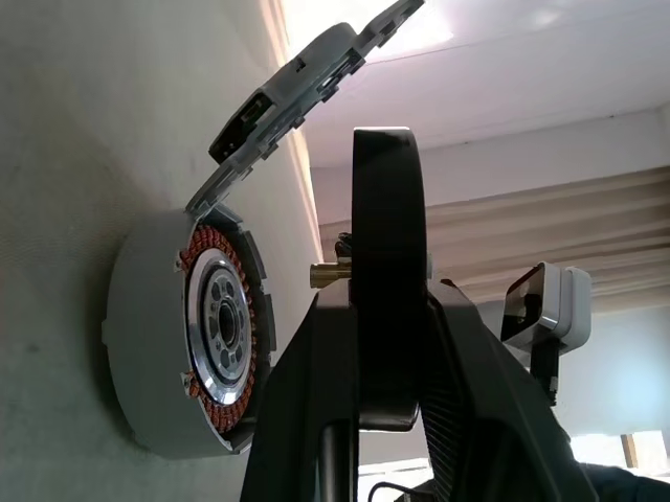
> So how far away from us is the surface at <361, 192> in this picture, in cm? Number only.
8.8
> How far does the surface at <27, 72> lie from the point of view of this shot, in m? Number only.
0.109
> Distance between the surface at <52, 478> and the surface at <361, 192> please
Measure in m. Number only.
0.097
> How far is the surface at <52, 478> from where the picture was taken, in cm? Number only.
9.5
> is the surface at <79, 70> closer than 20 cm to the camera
yes
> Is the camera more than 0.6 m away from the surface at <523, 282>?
no
